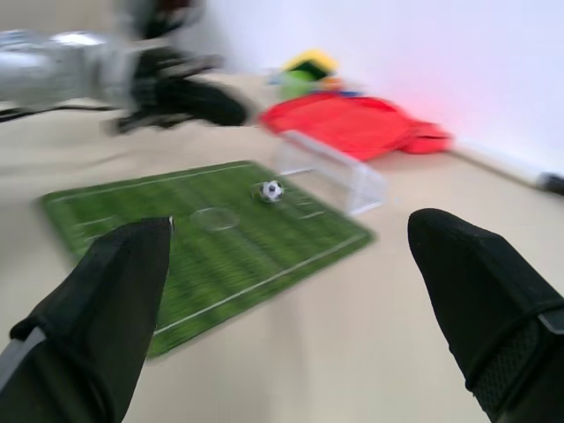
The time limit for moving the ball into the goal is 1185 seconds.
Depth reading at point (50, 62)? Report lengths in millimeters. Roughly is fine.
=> Depth: 281 millimeters.
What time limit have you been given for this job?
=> The time limit is 1185 seconds.
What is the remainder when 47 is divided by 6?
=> The remainder is 5.
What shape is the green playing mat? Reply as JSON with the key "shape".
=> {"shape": "rectangle"}
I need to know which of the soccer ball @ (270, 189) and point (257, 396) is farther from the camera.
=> The farther one is the soccer ball @ (270, 189).
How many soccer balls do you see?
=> Just one
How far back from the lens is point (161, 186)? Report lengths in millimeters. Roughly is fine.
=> Approximately 357 millimeters.
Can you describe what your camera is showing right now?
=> A toy soccer pitch with a small ball and a clear goal sits on a pale table, with a red cloth-like item behind it, another robot arm at the left, and dark gripper fingers in the foreground.
